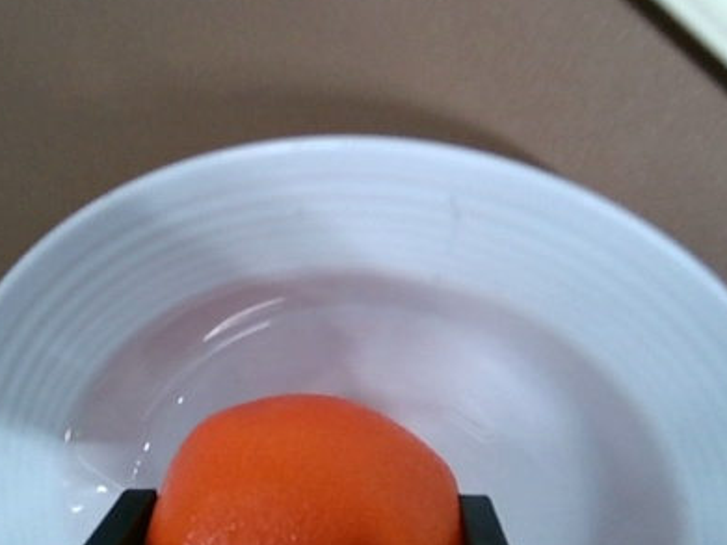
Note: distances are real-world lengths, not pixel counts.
Based on this photo, what's the distance between the spot at (413, 525) and the spot at (339, 34)?
=> ~10.4 cm
Based on this photo, what's the distance between the spot at (79, 116) and the spot at (101, 454)?
=> ~8.7 cm
Based on this photo, what's the distance between the spot at (328, 451) and the spot at (365, 266)?
=> ~4.1 cm
What's the distance to the spot at (413, 525) from the camera position?
=> ~13.4 cm
depth from camera for the spot at (365, 266)
=> ~15.9 cm
